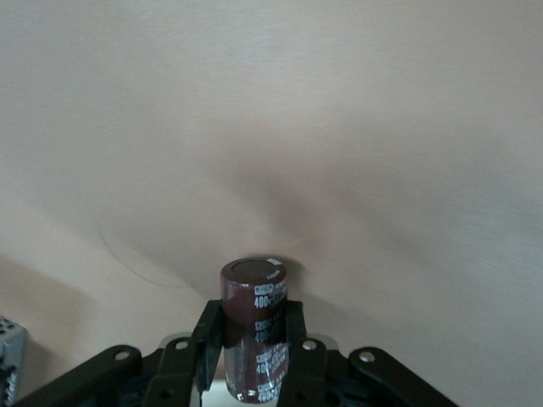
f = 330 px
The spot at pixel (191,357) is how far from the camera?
109 millimeters.

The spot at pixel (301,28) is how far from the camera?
140 millimeters.

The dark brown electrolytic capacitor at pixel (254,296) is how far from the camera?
138 millimeters.

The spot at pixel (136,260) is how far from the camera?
185 millimeters.

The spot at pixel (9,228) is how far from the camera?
194 millimeters.

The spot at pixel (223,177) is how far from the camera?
164 millimeters.

